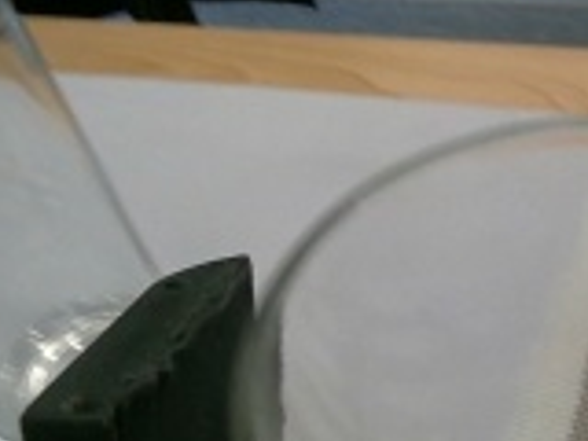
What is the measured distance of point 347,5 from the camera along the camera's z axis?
5.924 ft

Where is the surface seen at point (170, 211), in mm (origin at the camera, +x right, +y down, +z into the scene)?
(-41, -3, 294)

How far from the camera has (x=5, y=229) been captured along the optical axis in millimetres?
177

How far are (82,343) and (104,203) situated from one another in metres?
0.033

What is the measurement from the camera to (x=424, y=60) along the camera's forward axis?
0.358 metres

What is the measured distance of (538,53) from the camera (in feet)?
1.106

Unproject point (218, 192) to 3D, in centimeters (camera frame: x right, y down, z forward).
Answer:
(-2.4, -0.9, 29.4)

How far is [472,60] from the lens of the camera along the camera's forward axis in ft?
1.140

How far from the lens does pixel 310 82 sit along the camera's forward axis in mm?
371

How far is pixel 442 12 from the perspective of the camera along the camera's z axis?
1.674 meters

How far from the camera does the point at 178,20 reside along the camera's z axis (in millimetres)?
1547

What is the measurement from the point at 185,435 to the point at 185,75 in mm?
342

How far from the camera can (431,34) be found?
1.618 m

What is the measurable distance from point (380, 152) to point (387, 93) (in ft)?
0.230

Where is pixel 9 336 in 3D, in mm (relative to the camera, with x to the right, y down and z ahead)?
(-60, 26, 189)

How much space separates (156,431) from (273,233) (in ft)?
0.634
